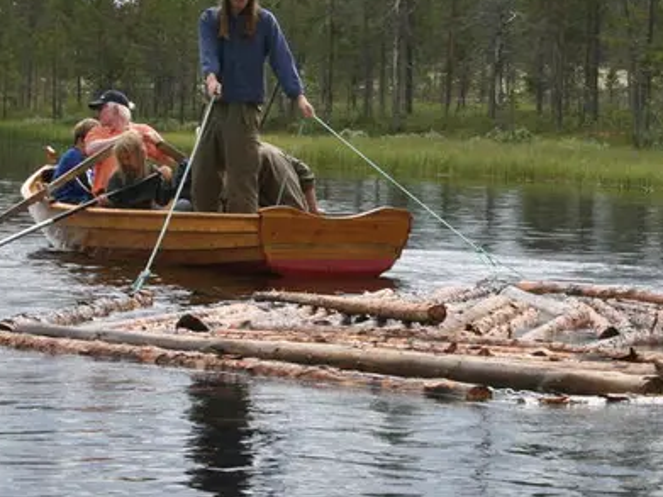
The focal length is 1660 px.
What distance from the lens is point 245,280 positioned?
70.2ft

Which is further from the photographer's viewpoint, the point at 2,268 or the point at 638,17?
the point at 638,17

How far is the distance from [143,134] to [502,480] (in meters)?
15.4

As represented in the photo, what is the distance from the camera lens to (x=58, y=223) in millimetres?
23860

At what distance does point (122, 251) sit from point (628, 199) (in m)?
22.6

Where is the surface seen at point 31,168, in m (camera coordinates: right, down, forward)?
(-9.34, -2.52, 52.85)

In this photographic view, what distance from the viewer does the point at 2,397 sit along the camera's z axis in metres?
13.0

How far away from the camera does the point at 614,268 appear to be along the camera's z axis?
23.9 m

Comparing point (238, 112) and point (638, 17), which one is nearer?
point (238, 112)

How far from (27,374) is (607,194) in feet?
110

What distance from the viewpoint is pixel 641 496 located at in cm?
995

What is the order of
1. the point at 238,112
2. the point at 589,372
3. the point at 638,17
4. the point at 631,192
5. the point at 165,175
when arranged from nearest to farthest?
1. the point at 589,372
2. the point at 238,112
3. the point at 165,175
4. the point at 631,192
5. the point at 638,17

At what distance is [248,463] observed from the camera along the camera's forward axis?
10.8 m

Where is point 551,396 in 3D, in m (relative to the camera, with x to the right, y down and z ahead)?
(1.70, 1.14, 12.82)

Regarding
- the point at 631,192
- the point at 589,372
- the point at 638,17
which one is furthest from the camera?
the point at 638,17

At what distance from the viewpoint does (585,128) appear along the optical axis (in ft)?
254

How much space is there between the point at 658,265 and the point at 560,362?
1170 cm

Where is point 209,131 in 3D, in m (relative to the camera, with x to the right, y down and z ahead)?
(-1.56, -1.50, 21.43)

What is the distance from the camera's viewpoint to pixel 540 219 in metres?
34.4

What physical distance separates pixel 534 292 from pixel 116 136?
30.4 ft

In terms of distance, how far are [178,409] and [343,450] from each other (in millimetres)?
1761

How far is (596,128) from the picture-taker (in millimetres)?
76994

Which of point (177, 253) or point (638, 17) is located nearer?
point (177, 253)
